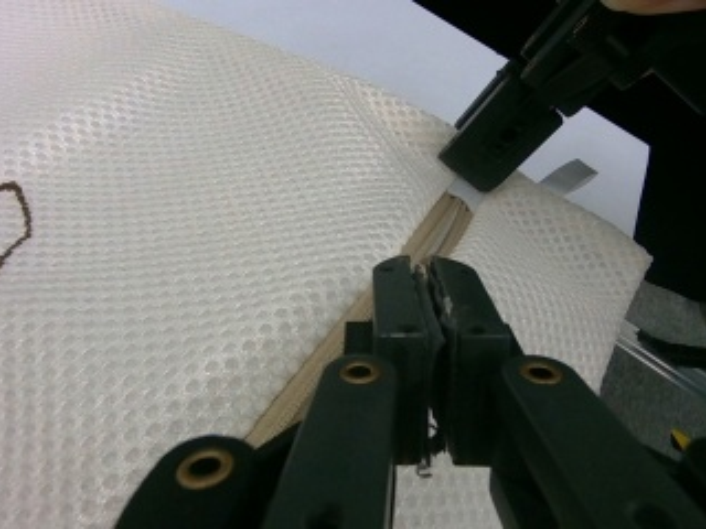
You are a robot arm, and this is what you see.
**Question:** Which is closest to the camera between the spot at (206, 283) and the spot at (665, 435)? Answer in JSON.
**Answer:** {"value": "spot at (206, 283)"}

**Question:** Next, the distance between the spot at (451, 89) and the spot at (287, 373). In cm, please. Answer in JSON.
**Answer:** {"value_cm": 23.6}

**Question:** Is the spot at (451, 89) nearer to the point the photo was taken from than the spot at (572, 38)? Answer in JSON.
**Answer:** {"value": false}

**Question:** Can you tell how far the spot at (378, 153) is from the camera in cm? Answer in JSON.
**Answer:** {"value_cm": 20.5}

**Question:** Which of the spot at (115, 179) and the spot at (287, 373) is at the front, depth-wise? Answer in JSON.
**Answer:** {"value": "spot at (287, 373)"}

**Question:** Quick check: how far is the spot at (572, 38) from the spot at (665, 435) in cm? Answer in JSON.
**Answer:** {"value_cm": 117.1}

